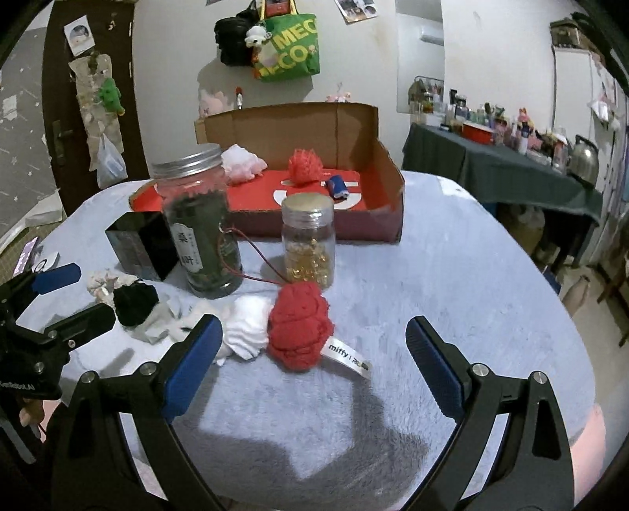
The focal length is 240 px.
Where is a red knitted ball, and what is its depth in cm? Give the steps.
Position in the image: (304, 164)
Opposite edges: (305, 149), (305, 184)
Apparent span = 184 - 149 = 35 px
Actual span: about 5.9 cm
Distance = focal length * actual span / apparent span = 240 * 5.9 / 35 = 40.5 cm
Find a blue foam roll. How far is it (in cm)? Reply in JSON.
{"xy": [337, 188], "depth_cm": 35.6}
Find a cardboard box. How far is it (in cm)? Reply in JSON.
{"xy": [341, 132], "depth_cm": 42.7}
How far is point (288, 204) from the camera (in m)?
0.179
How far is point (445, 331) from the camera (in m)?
0.165
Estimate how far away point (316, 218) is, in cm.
17.3
